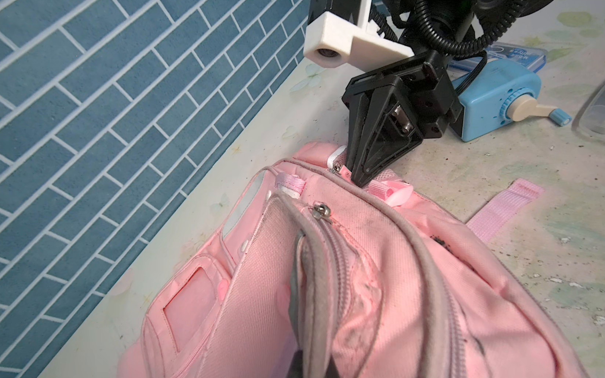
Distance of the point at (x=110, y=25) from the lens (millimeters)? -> 448 mm
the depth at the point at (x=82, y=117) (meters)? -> 0.437 m
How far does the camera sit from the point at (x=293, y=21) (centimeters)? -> 71.6 cm
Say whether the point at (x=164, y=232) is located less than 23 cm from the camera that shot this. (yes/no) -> no
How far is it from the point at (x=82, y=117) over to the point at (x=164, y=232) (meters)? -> 0.223 m
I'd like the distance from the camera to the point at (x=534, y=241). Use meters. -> 0.226 m
